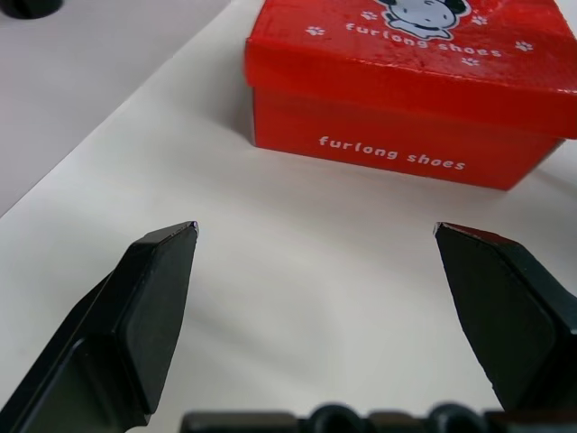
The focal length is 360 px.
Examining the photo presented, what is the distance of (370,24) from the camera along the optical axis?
8.54 inches

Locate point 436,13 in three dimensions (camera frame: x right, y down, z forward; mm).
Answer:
(98, -135, 233)

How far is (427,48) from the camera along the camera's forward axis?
0.678 feet

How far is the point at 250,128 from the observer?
10.75 inches

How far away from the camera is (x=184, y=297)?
0.292 feet

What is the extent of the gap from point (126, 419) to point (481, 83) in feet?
0.708

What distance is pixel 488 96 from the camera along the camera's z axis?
195 mm

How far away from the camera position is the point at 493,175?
0.794 feet

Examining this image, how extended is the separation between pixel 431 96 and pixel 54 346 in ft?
0.682

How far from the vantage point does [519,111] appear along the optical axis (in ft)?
0.653

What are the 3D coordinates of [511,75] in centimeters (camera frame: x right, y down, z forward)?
(12.5, -8.0, 19.6)

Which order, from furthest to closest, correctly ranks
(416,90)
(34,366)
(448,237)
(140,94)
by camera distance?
(140,94) → (416,90) → (448,237) → (34,366)

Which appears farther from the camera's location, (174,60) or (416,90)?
(174,60)

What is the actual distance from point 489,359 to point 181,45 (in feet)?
1.153

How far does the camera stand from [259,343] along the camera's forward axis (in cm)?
17.9

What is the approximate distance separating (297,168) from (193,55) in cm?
16.1

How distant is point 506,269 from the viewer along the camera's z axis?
0.071 m

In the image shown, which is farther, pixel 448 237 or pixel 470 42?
pixel 470 42

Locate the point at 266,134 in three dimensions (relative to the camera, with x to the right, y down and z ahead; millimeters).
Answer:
(-16, -58, 249)

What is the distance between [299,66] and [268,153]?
0.075 meters

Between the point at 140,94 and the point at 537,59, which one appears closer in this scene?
the point at 537,59

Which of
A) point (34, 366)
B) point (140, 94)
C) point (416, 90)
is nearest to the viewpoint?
point (34, 366)

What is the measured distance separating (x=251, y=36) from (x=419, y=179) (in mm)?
147
